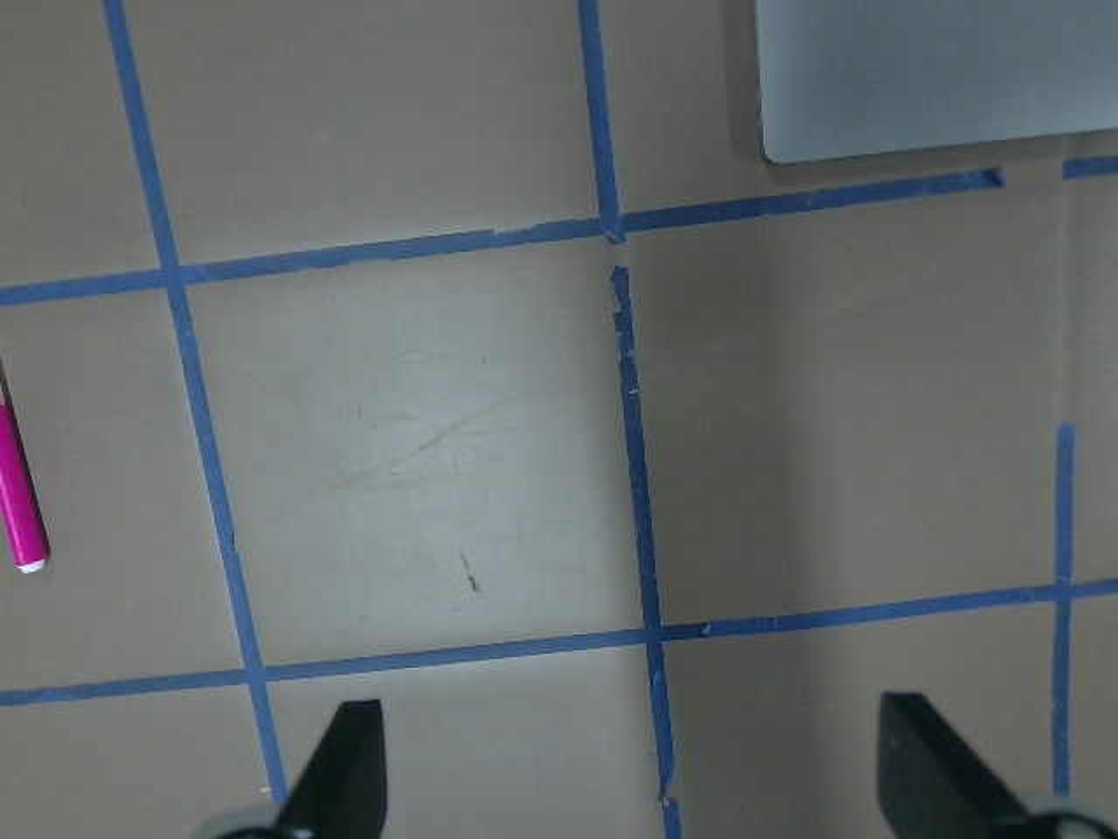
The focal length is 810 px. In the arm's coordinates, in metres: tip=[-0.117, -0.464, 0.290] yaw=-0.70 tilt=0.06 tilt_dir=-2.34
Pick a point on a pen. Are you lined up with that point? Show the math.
Pen: at (18, 493)
Going straight down, the gripper lands at: (591, 432)
Offset right in the image ≈ -0.327 m
Offset up in the image ≈ -0.027 m
Image right, in the arm's axes = (cos(yaw), sin(yaw)) = (cos(-0.70), sin(-0.70)) = (0.765, -0.644)
Image up, in the arm's axes = (-sin(yaw), cos(yaw)) = (0.644, 0.765)
Move = offset right × image right + offset up × image up = -0.327 × (0.765, -0.644) + (-0.027) × (0.644, 0.765) = (-0.268, 0.190) m
New position = tip + move = (-0.117, -0.464) + (-0.268, 0.190) = (-0.385, -0.274) m
Distance to move = √((-0.268)² + 0.190²) = 0.329 m
Lined up (within 0.02 m)? 0.329 ≥ 0.02, so no
